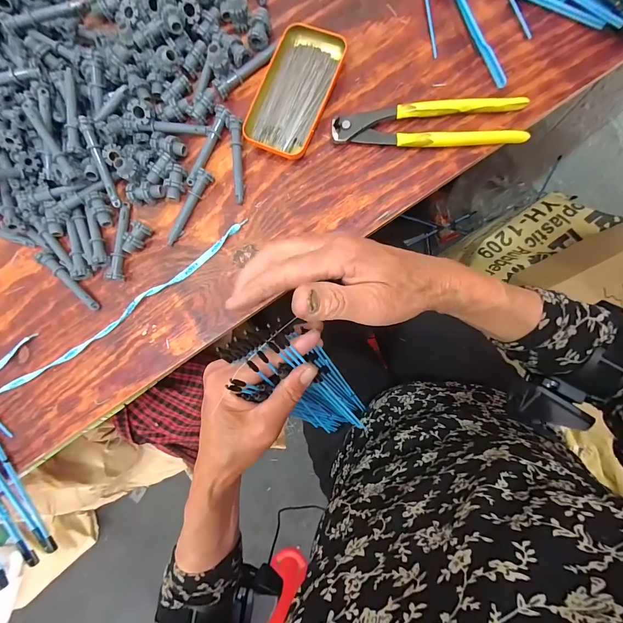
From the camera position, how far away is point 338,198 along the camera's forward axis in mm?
368

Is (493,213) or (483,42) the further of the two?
(493,213)

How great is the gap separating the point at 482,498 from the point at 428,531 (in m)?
0.042

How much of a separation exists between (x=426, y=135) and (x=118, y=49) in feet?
1.210

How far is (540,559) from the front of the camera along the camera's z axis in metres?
0.165

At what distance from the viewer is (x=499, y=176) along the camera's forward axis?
0.970 metres

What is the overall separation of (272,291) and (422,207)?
3.317 ft

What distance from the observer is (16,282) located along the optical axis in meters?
0.415

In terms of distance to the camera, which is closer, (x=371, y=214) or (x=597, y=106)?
(x=371, y=214)

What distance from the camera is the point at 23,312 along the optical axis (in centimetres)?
41.1

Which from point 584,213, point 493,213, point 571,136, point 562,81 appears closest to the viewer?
point 562,81

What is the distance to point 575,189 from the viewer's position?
868 millimetres

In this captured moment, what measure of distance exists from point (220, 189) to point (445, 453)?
1.217 ft

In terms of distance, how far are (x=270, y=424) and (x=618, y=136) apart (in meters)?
0.955

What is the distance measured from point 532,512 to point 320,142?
386 millimetres

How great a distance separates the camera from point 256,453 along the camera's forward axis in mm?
257

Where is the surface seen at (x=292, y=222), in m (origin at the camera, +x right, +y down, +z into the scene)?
(-0.022, -0.103, 0.373)

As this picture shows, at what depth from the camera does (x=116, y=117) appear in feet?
1.236

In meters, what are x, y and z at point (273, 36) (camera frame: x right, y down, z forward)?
(-0.046, -0.333, 0.392)

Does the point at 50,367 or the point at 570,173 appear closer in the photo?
the point at 50,367

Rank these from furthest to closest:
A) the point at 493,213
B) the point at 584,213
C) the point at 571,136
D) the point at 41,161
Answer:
the point at 493,213
the point at 571,136
the point at 584,213
the point at 41,161

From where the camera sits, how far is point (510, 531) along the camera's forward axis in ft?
0.598

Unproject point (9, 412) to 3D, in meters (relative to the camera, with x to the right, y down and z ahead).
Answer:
(-0.377, 0.126, 0.404)
